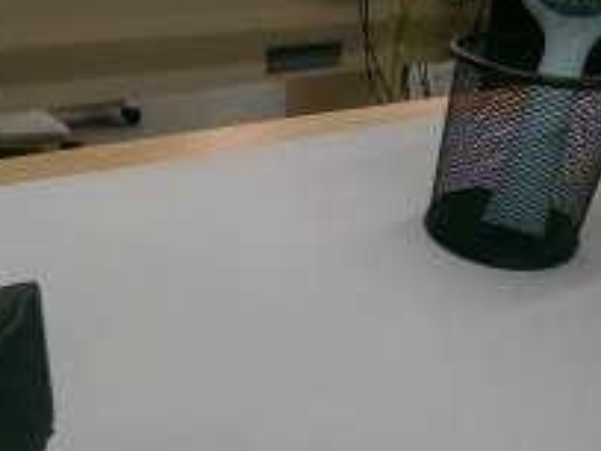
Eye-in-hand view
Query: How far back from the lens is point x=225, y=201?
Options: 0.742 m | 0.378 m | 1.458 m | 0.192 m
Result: 0.378 m
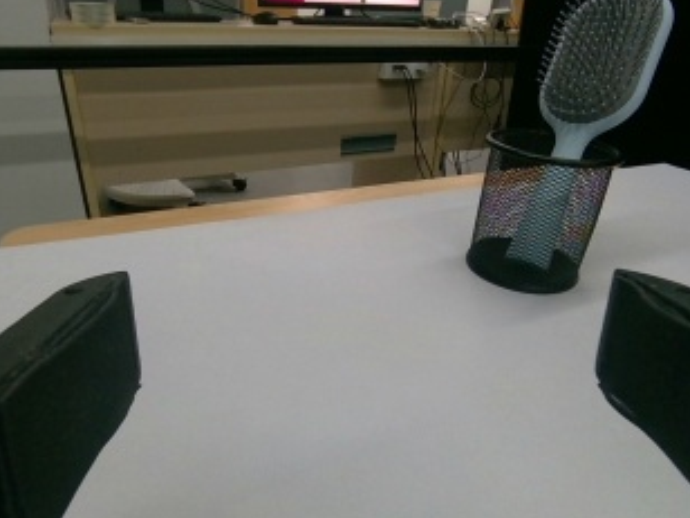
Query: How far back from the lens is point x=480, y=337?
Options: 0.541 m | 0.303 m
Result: 0.303 m
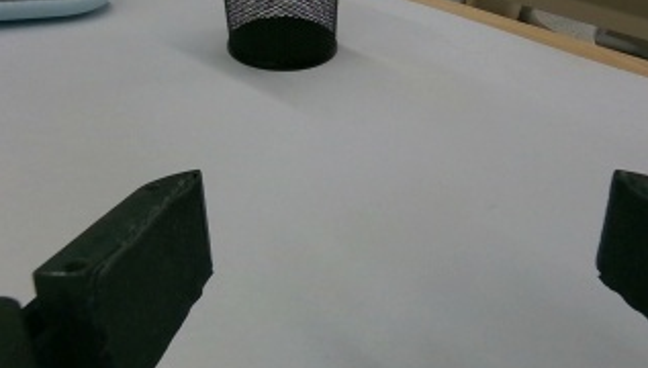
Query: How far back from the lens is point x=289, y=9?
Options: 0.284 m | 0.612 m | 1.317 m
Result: 0.284 m
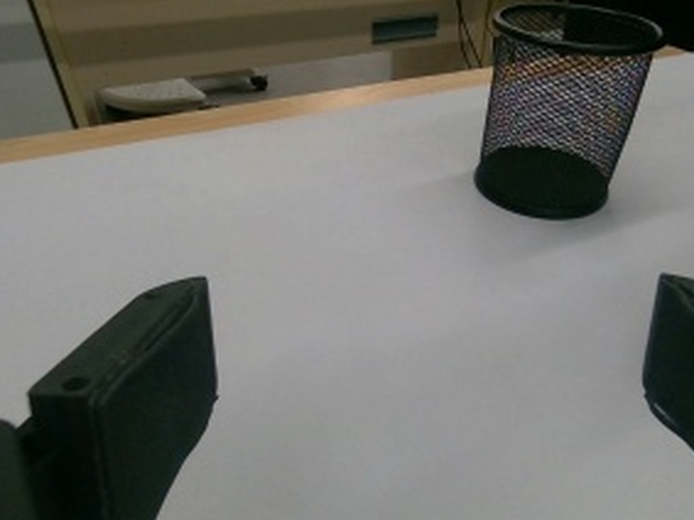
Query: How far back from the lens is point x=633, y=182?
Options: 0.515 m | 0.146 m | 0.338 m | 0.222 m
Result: 0.338 m
